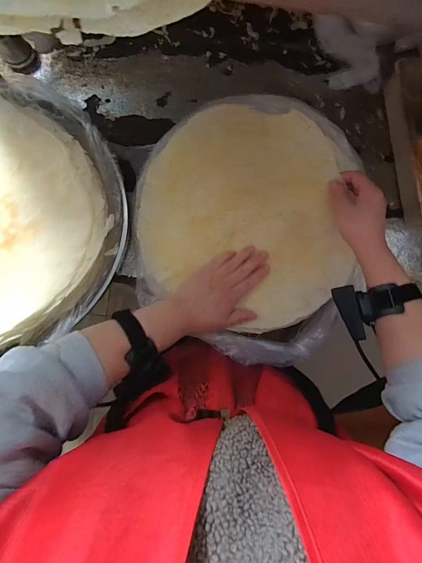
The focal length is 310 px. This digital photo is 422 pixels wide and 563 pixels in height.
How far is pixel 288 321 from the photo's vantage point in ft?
1.57

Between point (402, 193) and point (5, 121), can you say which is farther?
point (402, 193)

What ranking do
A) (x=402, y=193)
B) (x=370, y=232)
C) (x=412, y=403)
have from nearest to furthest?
(x=412, y=403), (x=370, y=232), (x=402, y=193)

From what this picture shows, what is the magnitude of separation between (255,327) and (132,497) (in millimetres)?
303

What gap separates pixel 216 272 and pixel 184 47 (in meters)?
0.45

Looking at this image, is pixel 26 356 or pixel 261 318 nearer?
pixel 26 356

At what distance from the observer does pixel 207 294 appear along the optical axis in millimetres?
445

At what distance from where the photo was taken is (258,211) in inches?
18.67

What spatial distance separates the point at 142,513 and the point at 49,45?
70.2cm

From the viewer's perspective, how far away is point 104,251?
1.579ft

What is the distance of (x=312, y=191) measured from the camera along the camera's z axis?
44.7 centimetres

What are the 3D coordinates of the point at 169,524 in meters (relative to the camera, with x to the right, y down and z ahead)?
(-0.020, 0.130, 0.195)

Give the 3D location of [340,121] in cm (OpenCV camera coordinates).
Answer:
(25.4, -31.5, 53.1)

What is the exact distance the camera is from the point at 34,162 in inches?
17.60

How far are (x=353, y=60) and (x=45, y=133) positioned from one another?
544 mm

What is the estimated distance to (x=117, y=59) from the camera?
0.53 metres

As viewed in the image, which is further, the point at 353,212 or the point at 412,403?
the point at 353,212

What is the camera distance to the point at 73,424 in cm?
32.7

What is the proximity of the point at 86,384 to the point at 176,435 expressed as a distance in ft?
0.44

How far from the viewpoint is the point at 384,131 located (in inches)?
20.75

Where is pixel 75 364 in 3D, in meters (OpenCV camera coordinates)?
(-0.133, 0.077, 0.338)

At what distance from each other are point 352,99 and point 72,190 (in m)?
0.53

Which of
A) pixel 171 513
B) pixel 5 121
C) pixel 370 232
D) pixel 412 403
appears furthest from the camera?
pixel 5 121
